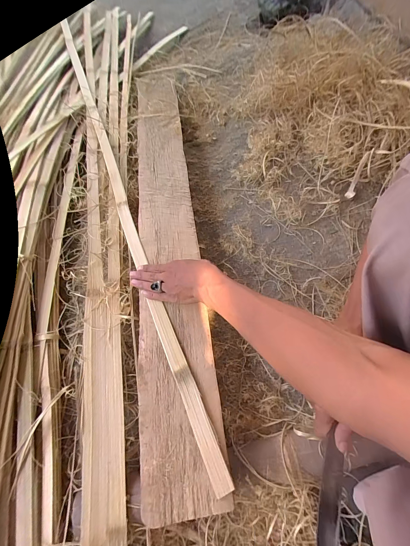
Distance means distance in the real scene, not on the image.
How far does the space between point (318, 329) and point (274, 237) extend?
0.431m

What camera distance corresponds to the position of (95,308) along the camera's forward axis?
0.516m

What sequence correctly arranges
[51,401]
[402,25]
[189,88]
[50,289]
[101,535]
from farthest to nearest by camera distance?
[189,88] → [402,25] → [50,289] → [51,401] → [101,535]

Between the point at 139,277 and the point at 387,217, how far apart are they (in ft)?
1.333

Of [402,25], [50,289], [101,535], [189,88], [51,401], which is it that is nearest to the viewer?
[101,535]

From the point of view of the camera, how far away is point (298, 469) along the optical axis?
0.391 metres

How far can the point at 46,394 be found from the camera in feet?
1.572

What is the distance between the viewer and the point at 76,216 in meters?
0.665

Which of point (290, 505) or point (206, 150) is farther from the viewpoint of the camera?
point (206, 150)

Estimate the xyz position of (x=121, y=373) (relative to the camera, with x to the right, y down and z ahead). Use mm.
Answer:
(-155, 187, 476)

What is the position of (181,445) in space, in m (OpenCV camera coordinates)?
(-0.034, 0.250, 0.372)

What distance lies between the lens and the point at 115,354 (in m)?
0.488

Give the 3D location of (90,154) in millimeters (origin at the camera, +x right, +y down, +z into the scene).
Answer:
(-304, -315, 681)

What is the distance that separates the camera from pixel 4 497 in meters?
0.403

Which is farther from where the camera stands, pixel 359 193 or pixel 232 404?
pixel 359 193

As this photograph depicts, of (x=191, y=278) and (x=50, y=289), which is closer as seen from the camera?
(x=191, y=278)

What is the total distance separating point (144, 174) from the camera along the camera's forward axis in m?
0.639

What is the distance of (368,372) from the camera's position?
0.179 m

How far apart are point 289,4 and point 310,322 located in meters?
1.366

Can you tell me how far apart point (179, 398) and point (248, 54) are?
1.157 meters

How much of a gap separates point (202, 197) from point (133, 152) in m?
0.234

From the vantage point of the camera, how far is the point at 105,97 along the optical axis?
0.799 meters

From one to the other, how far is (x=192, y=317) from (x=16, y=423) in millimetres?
361
